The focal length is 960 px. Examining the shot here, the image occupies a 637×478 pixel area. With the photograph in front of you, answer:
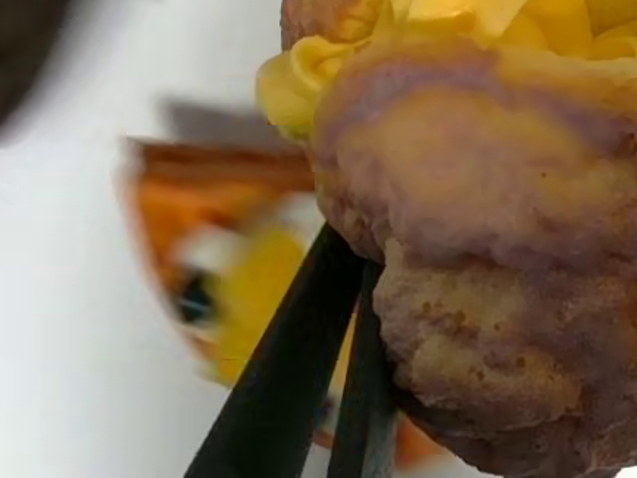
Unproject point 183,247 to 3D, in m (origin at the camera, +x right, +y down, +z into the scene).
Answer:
(-0.033, 0.002, 0.253)

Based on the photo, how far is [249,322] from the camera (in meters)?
0.235

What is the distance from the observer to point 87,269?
0.312m

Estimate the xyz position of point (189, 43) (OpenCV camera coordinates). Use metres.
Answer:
(-0.036, -0.057, 0.290)

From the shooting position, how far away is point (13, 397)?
327 millimetres

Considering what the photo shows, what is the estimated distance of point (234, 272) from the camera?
0.238 meters

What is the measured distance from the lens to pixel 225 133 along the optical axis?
29.1 centimetres

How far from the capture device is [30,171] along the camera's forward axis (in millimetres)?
313

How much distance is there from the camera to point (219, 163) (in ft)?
0.865

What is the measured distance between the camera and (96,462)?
12.69 inches

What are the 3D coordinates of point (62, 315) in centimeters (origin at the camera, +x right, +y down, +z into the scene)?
(-7.7, 2.4, 31.7)

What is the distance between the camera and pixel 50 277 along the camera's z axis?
31.6 cm
